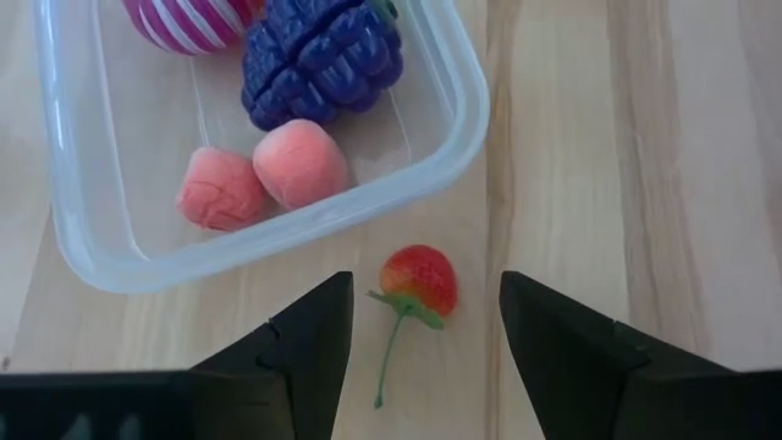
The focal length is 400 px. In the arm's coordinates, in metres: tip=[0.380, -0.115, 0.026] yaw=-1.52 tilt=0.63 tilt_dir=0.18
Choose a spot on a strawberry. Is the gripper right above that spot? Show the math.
Strawberry: at (417, 273)
Spot straight below the gripper: (431, 296)
Error right in the image ≈ -0.004 m
Error up in the image ≈ 0.007 m
Image right, in the arm's axes = (cos(yaw), sin(yaw)) = (cos(-1.52), sin(-1.52)) = (0.051, -0.999)
Image up, in the arm's axes = (-sin(yaw), cos(yaw)) = (0.999, 0.051)
Move = error right · image right + error up · image up = -0.004 · (0.051, -0.999) + 0.007 · (0.999, 0.051) = (0.007, 0.004) m
Goal = tip + move = (0.380, -0.115) + (0.007, 0.004) = (0.387, -0.111) m
Length of the move = √(0.007² + 0.004²) = 0.008 m
Lined up (within 0.02 m)? 0.008 < 0.02, so yes
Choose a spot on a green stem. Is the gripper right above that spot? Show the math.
Green stem: at (379, 399)
Spot straight below the gripper: (431, 296)
Error right in the image ≈ -0.019 m
Error up in the image ≈ -0.033 m
Image right, in the arm's axes = (cos(yaw), sin(yaw)) = (cos(-1.52), sin(-1.52)) = (0.051, -0.999)
Image up, in the arm's axes = (-sin(yaw), cos(yaw)) = (0.999, 0.051)
Move = error right · image right + error up · image up = -0.019 · (0.051, -0.999) + (-0.033) · (0.999, 0.051) = (-0.034, 0.017) m
Goal = tip + move = (0.380, -0.115) + (-0.034, 0.017) = (0.346, -0.098) m
Length of the move = √((-0.034)² + 0.017²) = 0.038 m
Lined up (within 0.02 m)? 0.038 ≥ 0.02, so no
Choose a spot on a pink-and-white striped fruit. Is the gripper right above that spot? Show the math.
Pink-and-white striped fruit: at (188, 26)
Spot straight below the gripper: (431, 296)
Error right in the image ≈ -0.086 m
Error up in the image ≈ 0.098 m
Image right, in the arm's axes = (cos(yaw), sin(yaw)) = (cos(-1.52), sin(-1.52)) = (0.051, -0.999)
Image up, in the arm's axes = (-sin(yaw), cos(yaw)) = (0.999, 0.051)
Move = error right · image right + error up · image up = -0.086 · (0.051, -0.999) + 0.098 · (0.999, 0.051) = (0.094, 0.091) m
Goal = tip + move = (0.380, -0.115) + (0.094, 0.091) = (0.474, -0.024) m
Length of the move = √(0.094² + 0.091²) = 0.131 m
Lined up (within 0.02 m)? 0.131 ≥ 0.02, so no
